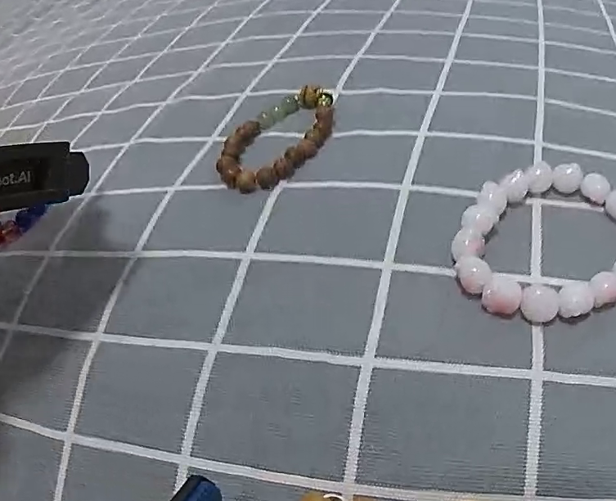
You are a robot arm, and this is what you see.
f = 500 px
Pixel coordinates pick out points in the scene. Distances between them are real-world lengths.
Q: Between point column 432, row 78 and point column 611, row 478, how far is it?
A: 20.5 cm
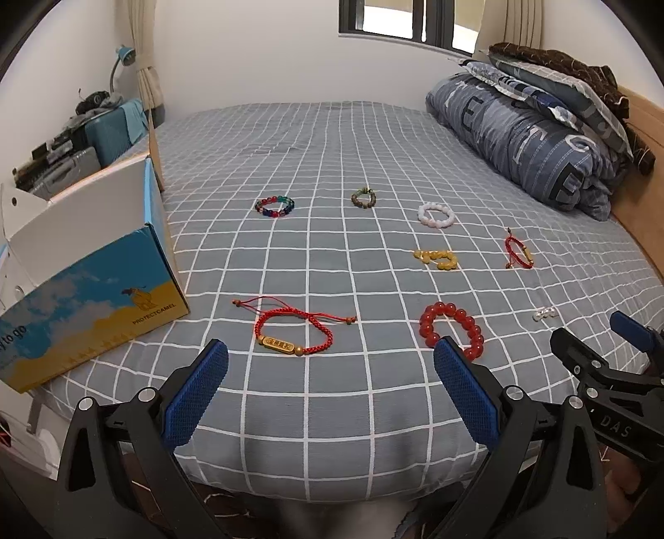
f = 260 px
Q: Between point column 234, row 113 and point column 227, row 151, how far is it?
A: 47.0 cm
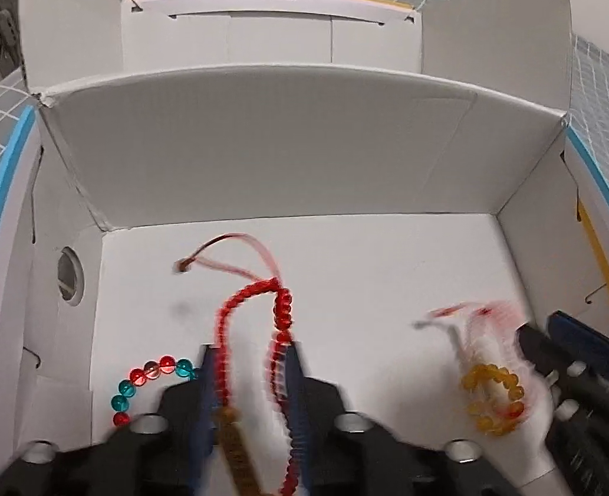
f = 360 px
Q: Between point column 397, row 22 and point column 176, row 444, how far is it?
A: 45.6 cm
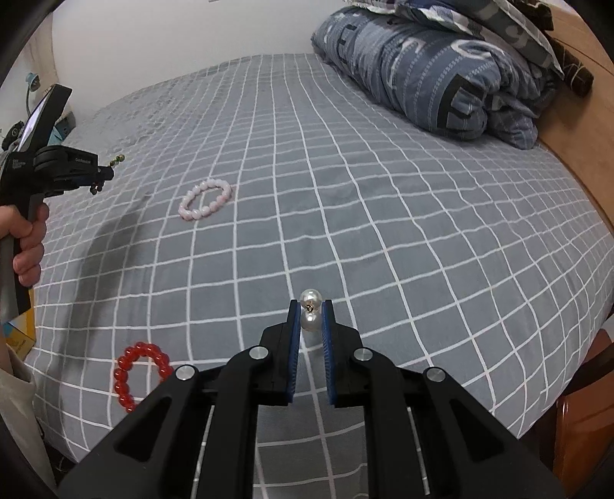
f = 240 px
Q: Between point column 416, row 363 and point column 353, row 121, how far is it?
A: 45.1 cm
